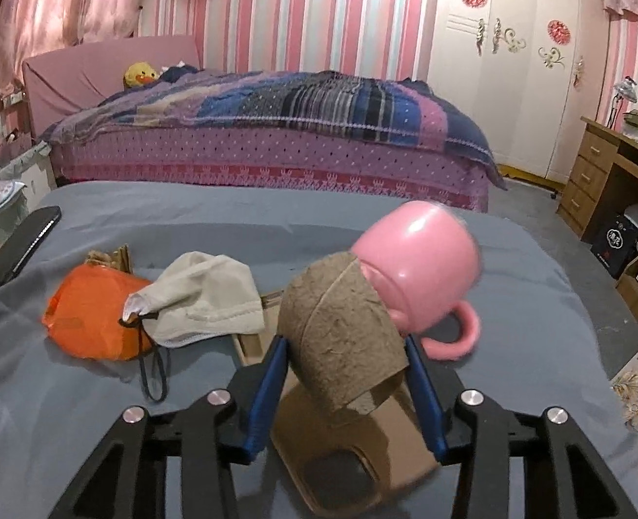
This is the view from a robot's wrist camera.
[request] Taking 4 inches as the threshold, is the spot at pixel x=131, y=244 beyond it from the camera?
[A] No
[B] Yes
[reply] B
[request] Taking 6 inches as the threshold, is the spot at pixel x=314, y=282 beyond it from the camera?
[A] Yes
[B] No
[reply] B
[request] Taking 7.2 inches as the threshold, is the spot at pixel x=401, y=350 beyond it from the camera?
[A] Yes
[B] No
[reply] B
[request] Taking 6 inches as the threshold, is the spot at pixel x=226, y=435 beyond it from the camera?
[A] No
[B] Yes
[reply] A
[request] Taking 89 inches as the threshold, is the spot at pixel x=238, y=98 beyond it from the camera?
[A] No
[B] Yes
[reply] A
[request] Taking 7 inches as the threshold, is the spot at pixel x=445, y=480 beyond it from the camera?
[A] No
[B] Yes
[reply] A
